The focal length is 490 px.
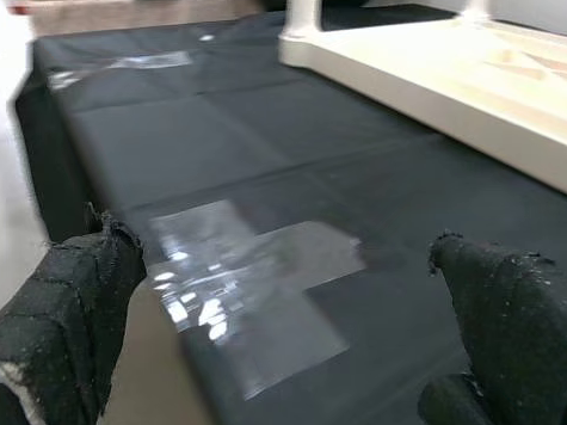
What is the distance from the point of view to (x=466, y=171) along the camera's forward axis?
0.39 m

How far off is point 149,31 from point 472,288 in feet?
2.51

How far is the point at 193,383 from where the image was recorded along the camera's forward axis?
0.722ft

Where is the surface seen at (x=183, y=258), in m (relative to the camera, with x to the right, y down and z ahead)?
(-0.058, 0.027, 0.282)

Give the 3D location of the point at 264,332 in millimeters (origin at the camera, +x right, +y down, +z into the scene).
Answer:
(-9, 57, 235)

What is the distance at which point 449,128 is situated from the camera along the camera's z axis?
17.40 inches

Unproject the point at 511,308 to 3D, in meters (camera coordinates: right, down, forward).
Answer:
(0.036, 0.015, 0.081)

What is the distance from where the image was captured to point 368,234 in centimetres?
30.8

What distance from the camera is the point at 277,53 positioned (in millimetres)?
661

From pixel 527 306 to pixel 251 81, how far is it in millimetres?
506

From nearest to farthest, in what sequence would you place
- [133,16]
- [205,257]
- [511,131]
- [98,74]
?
1. [205,257]
2. [511,131]
3. [98,74]
4. [133,16]

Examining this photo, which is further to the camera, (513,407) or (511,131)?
(511,131)

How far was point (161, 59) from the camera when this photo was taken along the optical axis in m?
0.61

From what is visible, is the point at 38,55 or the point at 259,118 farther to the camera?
the point at 38,55

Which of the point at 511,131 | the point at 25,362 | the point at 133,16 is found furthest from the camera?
the point at 133,16

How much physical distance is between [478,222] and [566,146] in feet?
0.33

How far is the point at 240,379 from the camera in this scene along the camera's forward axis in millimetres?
212

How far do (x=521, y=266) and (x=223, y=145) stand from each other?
346 millimetres

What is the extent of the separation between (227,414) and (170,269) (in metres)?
0.10

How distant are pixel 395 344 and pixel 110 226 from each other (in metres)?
0.17

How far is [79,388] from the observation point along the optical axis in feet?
0.24

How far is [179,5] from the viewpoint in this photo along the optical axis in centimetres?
108.3

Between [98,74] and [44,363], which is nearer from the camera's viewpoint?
[44,363]
